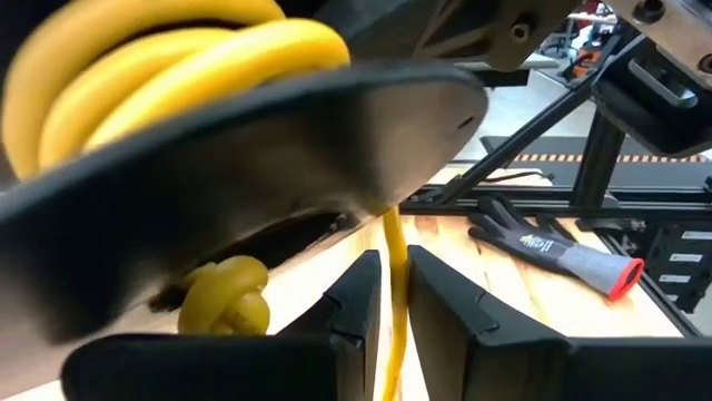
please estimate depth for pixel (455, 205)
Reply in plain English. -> Along the camera's viewing axis, pixel (455, 205) is 0.58 m out.
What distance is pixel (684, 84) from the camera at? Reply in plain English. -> Pixel (684, 84) sits 0.11 m from the camera.
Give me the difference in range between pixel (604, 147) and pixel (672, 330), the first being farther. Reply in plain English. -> Depth-wise, pixel (604, 147) exceeds pixel (672, 330) by 0.13 m.
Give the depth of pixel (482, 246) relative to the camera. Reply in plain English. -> The z-distance from the camera to pixel (482, 246) is 0.51 m.
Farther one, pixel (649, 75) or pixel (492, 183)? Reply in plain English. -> In terms of distance to the camera, between pixel (649, 75) and pixel (492, 183) the larger belongs to pixel (492, 183).
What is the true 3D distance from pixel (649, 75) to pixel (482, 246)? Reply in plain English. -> From pixel (649, 75) to pixel (482, 246) it is 0.42 m.
